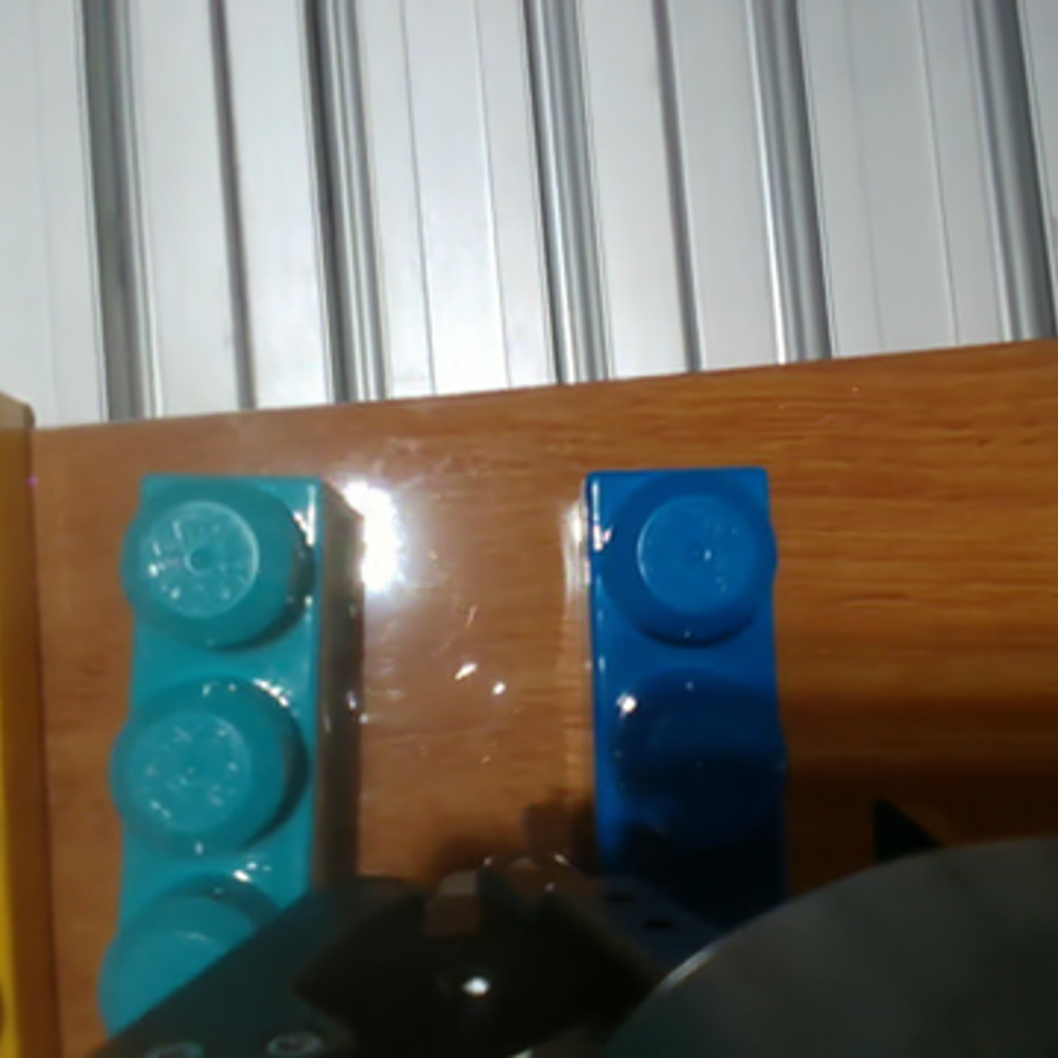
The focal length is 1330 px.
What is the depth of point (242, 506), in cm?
20.7
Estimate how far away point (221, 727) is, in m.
0.20
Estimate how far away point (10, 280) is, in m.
0.27
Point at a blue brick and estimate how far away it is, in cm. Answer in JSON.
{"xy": [683, 545], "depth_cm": 20.5}
